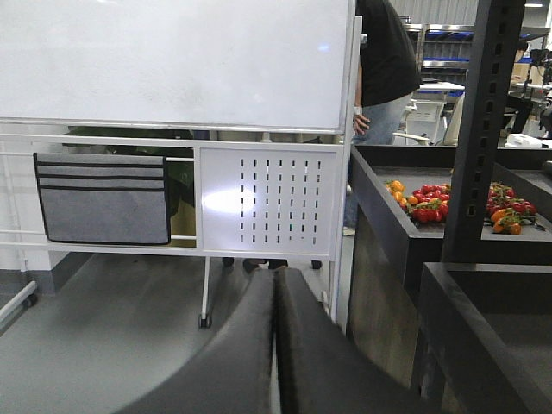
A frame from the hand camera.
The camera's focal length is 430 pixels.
Measured from the camera, the spot at [161, 228] sits behind the spot at [191, 29] by 0.6 ft.
Of the two, the spot at [192, 348] and the spot at [535, 276], the one nearest the camera is the spot at [535, 276].
From the spot at [290, 72] to the spot at [481, 29] it is 2.3 ft.
Looking at the spot at [481, 29] and the spot at [334, 243], the one further back is the spot at [334, 243].
